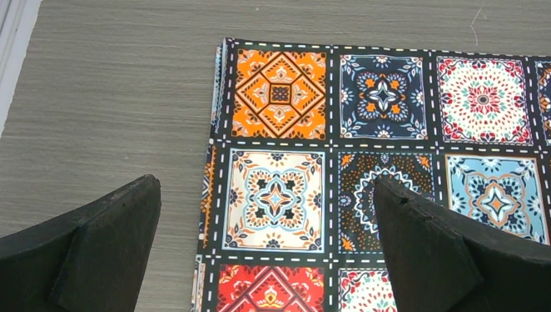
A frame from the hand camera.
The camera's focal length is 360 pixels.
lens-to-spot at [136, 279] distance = 125 mm
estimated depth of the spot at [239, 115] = 401 mm
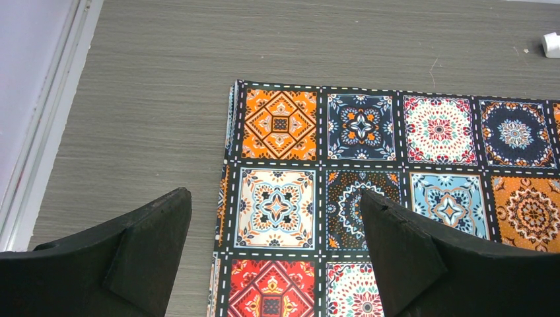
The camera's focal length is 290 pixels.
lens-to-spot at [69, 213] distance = 368 mm
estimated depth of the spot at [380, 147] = 407 mm
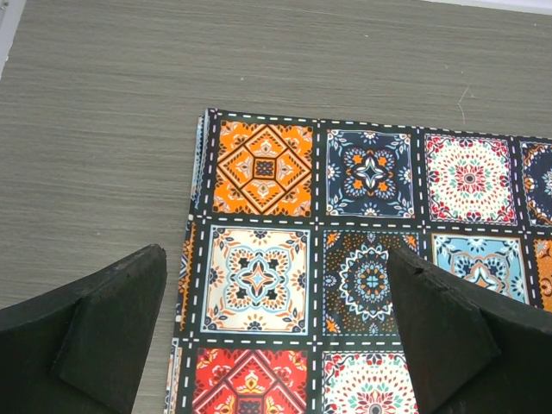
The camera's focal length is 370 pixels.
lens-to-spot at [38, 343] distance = 72 mm
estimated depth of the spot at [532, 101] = 459 mm
